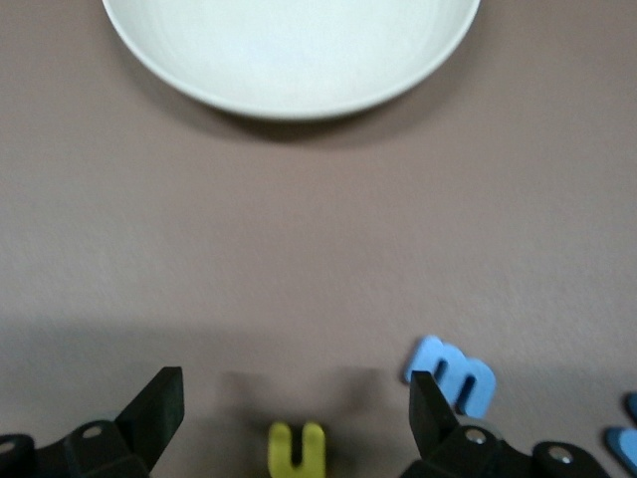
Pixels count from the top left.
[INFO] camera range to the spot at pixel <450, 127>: 20.5 centimeters.
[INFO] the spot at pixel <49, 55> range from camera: 21.0 centimeters.
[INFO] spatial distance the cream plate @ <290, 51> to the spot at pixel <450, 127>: 9.6 centimeters.
